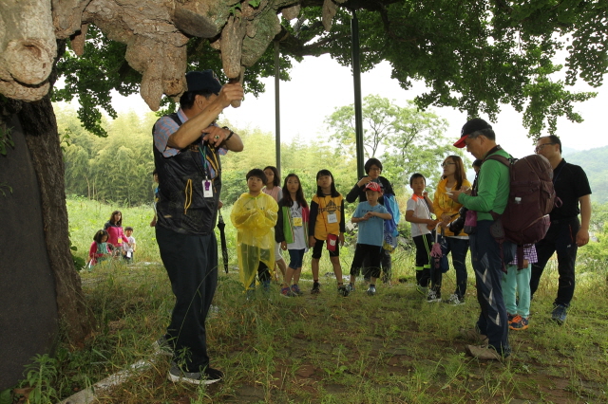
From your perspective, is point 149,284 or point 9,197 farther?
point 149,284

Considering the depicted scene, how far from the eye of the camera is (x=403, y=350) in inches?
159

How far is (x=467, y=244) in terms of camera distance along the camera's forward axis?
5656 millimetres

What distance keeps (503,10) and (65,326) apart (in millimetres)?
8015

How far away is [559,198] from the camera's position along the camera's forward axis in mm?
4824

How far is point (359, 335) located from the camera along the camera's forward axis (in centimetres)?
441

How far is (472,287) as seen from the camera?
7031 millimetres

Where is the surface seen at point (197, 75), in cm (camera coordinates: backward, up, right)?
(-332, 95, -80)

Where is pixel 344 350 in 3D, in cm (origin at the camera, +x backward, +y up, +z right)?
(-396, -133, 36)

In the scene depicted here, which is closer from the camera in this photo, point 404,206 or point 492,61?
point 492,61

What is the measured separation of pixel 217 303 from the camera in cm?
505

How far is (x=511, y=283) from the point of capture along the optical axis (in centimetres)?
449

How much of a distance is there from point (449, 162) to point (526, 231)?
2.07 m

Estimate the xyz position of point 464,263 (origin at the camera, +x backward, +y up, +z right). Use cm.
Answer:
(-570, -79, 207)

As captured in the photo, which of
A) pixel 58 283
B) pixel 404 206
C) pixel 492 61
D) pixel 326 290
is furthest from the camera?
pixel 404 206

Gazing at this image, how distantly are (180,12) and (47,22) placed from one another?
0.97 metres

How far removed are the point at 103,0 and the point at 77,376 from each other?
8.88ft

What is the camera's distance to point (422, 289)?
20.8 feet

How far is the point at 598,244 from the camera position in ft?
43.6

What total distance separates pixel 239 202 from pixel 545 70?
23.1ft

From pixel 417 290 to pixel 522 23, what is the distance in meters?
4.85

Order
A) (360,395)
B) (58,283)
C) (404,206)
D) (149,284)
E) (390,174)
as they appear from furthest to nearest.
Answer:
(390,174), (404,206), (149,284), (58,283), (360,395)

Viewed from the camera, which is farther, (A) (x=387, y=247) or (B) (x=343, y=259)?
(B) (x=343, y=259)
